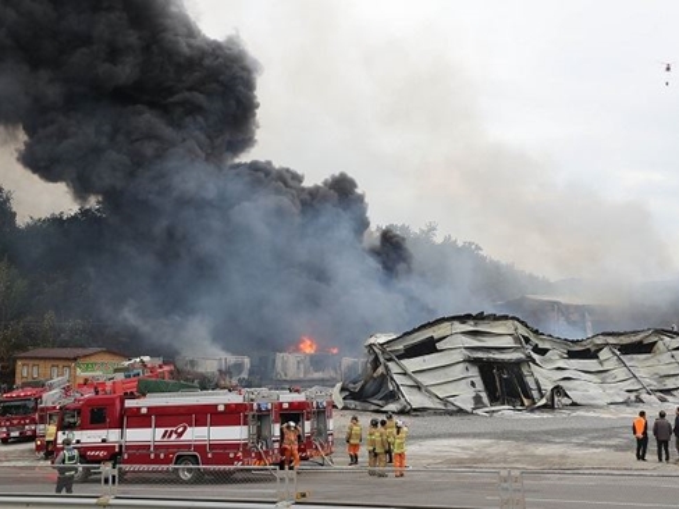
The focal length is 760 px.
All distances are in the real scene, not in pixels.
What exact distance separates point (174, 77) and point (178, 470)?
4943 centimetres

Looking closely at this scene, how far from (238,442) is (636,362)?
104 feet

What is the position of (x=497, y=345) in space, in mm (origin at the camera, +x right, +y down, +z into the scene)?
(8043, 4641, 38462)

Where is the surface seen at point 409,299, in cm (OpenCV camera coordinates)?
(583, 375, 6281)

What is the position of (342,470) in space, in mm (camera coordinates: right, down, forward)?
(47, 2845, 9986)

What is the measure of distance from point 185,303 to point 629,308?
133 ft

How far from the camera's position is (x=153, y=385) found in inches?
1081

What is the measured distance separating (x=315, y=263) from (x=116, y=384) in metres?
32.4

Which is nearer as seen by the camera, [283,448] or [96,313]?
[283,448]

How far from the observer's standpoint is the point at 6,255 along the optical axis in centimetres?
7562

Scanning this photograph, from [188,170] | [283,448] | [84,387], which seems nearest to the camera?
[283,448]

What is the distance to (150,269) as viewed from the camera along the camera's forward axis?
56.1m

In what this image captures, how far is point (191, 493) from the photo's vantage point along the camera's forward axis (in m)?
10.3

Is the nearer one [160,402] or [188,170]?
[160,402]

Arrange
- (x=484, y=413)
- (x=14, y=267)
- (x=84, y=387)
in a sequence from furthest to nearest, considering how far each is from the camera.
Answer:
1. (x=14, y=267)
2. (x=484, y=413)
3. (x=84, y=387)

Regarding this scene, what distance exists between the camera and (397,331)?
192 ft

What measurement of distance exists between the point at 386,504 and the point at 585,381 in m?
33.1

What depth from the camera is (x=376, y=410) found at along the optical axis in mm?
36341

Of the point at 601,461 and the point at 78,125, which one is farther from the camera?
the point at 78,125

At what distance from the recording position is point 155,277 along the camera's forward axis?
184 ft

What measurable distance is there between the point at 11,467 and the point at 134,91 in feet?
159

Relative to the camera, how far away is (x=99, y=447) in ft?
64.7

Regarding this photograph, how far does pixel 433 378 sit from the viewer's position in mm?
36863
